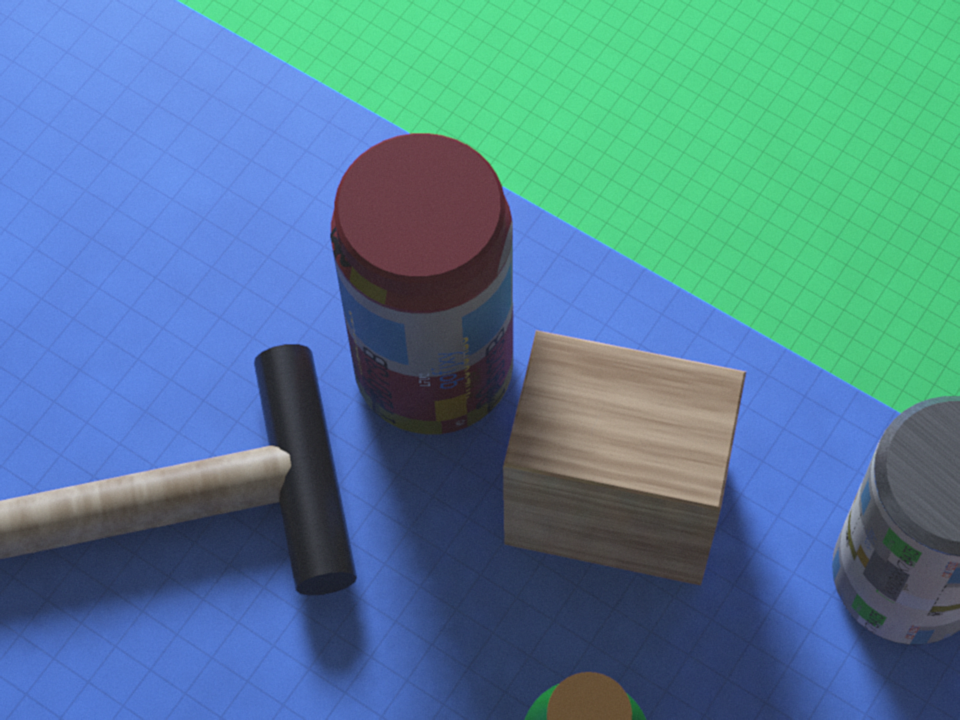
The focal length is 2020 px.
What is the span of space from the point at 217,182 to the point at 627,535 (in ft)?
0.904

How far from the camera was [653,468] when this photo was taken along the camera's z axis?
0.801 meters

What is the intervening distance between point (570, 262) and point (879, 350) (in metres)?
0.930

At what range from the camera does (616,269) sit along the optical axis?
3.099ft

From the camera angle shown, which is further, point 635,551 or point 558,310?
point 558,310

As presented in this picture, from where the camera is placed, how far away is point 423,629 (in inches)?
34.36

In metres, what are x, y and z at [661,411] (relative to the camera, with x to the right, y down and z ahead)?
(0.073, 0.021, 0.811)

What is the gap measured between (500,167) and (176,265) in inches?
38.58

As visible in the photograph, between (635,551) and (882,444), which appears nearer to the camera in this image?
(882,444)

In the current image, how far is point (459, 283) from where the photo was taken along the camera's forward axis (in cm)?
78.4

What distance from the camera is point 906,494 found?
765mm

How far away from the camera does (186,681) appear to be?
86.5 cm

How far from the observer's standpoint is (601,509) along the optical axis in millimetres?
822

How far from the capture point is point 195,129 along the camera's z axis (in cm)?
98.0

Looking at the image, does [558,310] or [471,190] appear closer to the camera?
[471,190]

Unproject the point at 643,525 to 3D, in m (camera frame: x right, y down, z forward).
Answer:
(0.067, 0.068, 0.827)

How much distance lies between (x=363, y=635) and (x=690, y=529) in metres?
0.154
